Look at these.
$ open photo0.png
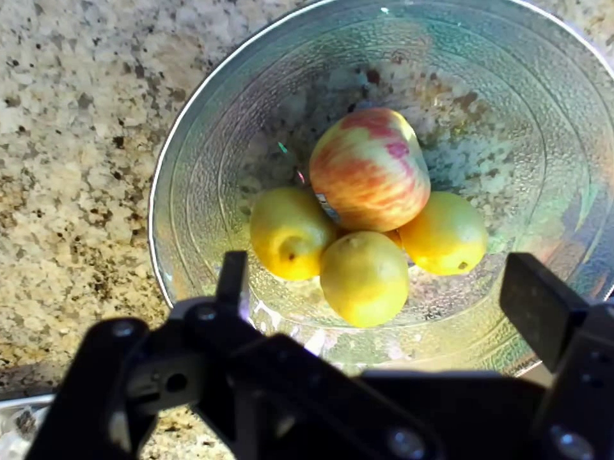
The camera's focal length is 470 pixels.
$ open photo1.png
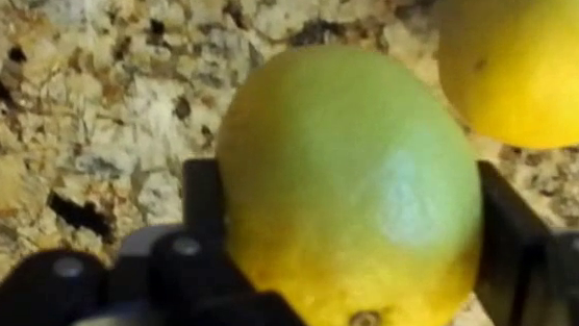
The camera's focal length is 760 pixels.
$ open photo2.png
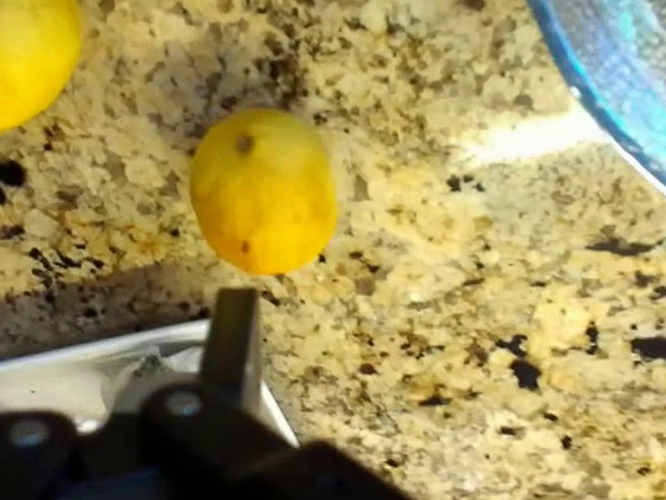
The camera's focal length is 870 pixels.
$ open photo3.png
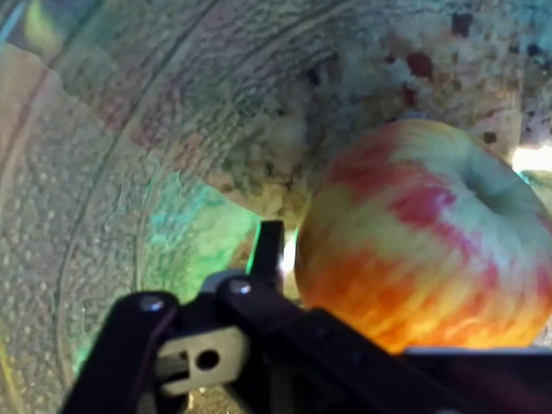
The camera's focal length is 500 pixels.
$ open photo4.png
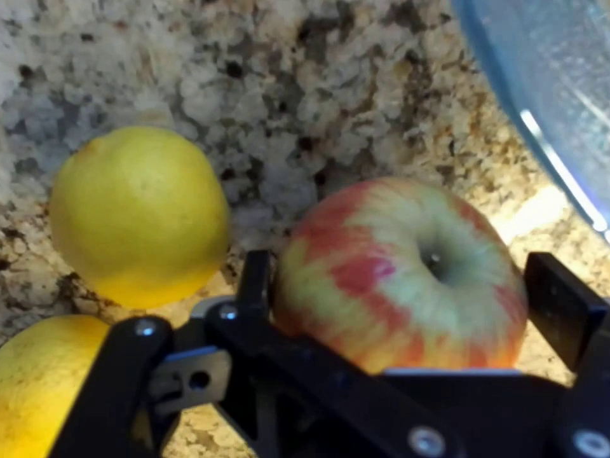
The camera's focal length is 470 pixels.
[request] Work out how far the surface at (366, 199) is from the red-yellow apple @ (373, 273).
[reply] 1.1in
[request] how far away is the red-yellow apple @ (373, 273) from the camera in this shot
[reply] 4.8in
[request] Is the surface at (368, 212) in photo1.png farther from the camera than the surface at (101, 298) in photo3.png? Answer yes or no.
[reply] no
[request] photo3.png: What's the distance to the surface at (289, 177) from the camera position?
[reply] 8.1in
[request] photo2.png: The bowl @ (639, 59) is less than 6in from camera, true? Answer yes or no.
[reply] no
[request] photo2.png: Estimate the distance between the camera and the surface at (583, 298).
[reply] 15.5in
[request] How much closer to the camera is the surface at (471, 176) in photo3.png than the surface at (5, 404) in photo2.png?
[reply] 13.2in
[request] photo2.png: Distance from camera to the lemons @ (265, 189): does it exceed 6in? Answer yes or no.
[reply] yes
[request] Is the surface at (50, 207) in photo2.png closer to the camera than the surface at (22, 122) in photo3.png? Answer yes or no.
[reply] no
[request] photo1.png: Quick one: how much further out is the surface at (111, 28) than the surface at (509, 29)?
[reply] 3.3in
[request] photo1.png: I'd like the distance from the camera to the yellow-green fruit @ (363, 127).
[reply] 5.8in
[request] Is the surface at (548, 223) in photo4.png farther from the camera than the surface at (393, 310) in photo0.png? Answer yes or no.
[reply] no
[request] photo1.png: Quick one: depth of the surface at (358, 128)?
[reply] 5.7in
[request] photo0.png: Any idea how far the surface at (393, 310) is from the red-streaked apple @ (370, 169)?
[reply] 3.6in
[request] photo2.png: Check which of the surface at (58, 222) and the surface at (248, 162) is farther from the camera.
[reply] the surface at (58, 222)
